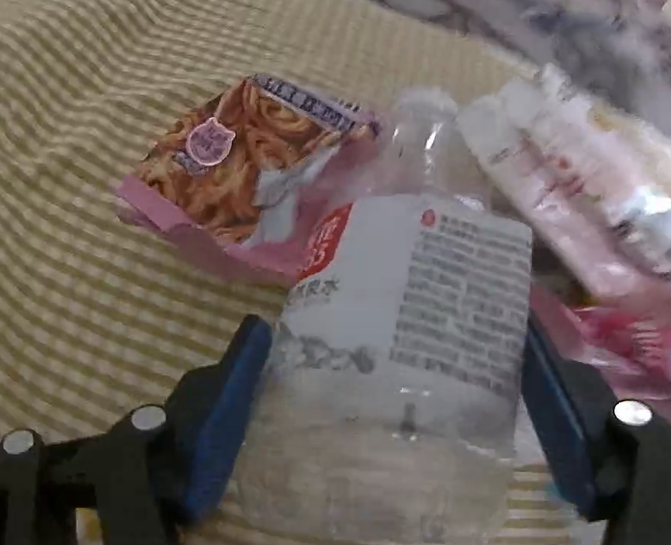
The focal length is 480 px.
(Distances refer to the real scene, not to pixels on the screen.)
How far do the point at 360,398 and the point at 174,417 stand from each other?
3.7 centimetres

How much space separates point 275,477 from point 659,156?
44.0 cm

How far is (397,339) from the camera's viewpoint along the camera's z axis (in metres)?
0.102

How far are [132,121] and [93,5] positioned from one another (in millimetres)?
95

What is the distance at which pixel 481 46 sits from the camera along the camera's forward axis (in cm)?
35.7

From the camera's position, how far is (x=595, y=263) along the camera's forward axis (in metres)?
0.178

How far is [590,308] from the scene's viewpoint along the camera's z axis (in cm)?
17.9

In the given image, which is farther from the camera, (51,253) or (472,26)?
(472,26)

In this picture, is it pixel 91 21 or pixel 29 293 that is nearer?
pixel 29 293

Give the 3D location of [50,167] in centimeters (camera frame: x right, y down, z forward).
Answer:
(-15.7, -5.0, 22.2)

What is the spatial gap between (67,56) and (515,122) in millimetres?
258

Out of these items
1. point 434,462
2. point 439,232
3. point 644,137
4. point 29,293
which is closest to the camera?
point 434,462

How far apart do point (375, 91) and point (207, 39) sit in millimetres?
122

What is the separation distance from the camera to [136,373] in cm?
20.2

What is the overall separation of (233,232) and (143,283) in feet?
0.238

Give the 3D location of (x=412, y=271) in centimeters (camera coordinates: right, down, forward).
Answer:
(1.8, 0.0, 10.9)

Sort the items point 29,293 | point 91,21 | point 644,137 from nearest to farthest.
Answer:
point 29,293 < point 91,21 < point 644,137

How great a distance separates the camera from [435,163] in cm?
16.5

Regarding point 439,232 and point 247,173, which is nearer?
point 439,232

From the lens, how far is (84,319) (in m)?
0.204

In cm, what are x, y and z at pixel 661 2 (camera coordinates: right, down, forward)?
(217.8, -176.2, 228.2)

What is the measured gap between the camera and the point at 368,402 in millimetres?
96

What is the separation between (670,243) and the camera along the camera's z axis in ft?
0.567
